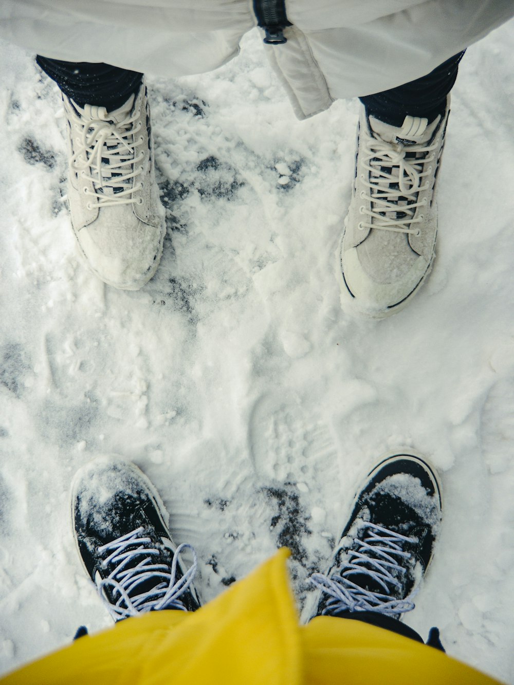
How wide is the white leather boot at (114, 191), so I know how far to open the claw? I'd estimate 3.9 in.
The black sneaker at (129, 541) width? Approximately 4.2 in.
